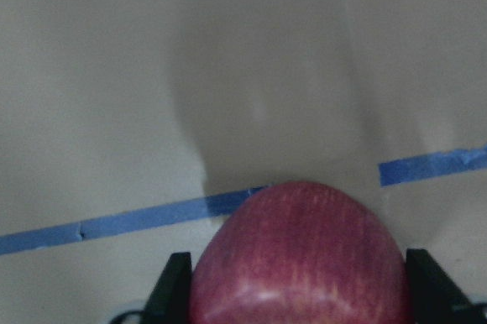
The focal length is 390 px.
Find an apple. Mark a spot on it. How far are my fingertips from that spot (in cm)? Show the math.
Where the fingertips would meet: at (296, 263), depth: about 16.0 cm
Apple: at (302, 256), depth: about 11.1 cm
Forward = object depth - fingertip depth = 11.1 - 16.0 = -4.9 cm
Right of the fingertips: about -0.2 cm
Down from the fingertips: about -2.0 cm
Total distance = sqrt(forward^2 + right^2 + down^2) = sqrt((-4.9)^2 + (-0.2)^2 + (-2.0)^2) = 5.3 cm
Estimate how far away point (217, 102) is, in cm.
14.6
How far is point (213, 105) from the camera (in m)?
0.146
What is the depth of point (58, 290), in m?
0.188
